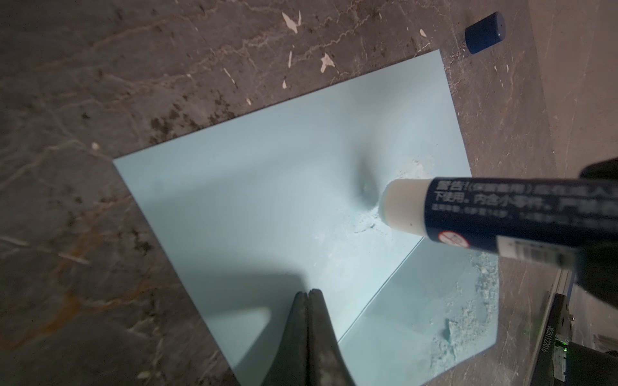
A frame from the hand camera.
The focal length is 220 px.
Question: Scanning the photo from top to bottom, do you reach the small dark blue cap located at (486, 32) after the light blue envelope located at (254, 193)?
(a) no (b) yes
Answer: a

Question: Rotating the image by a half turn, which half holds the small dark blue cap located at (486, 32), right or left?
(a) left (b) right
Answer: a

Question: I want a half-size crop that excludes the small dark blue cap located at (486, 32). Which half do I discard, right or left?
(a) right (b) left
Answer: a

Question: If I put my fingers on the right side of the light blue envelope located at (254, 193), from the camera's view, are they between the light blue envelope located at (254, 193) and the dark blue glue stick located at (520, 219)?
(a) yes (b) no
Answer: a

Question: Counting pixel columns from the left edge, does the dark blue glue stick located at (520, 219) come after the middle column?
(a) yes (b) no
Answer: a

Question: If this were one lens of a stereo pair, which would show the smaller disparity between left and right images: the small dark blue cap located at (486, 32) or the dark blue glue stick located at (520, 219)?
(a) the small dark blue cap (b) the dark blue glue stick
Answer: a

